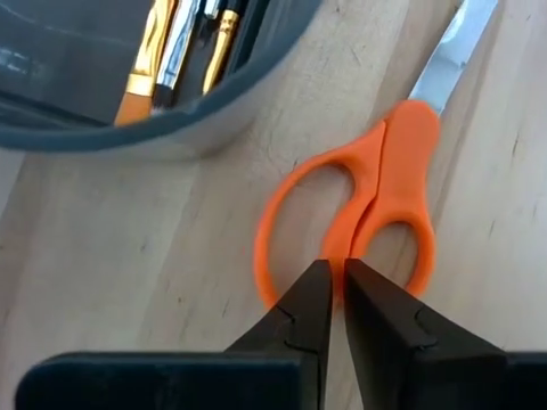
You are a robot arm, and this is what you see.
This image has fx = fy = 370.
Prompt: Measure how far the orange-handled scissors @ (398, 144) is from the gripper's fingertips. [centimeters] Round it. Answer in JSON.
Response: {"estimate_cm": 4}

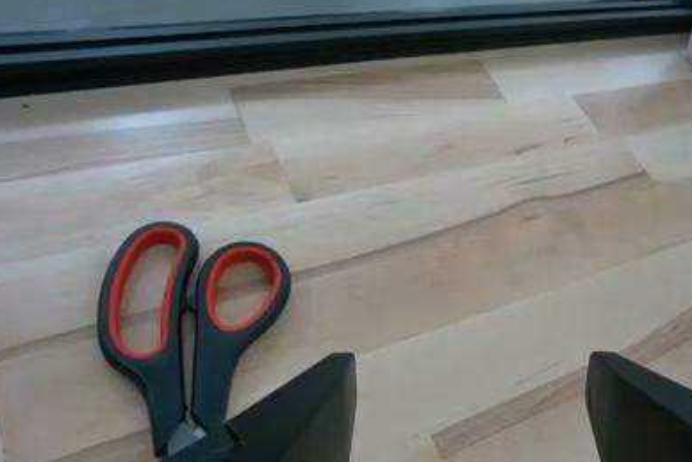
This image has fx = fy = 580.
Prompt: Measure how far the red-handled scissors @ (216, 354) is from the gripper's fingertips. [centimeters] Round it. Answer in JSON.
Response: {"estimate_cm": 15}

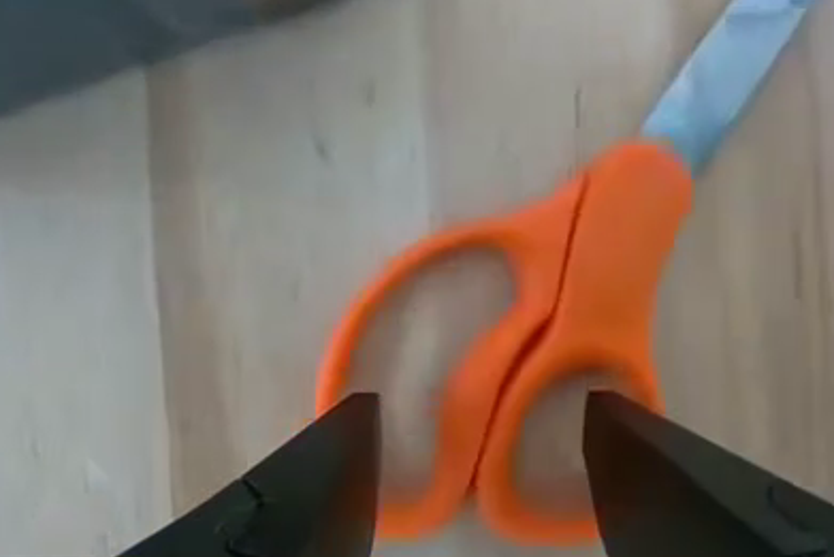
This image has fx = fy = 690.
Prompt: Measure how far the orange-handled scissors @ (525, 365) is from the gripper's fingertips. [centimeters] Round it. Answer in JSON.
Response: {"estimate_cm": 1}

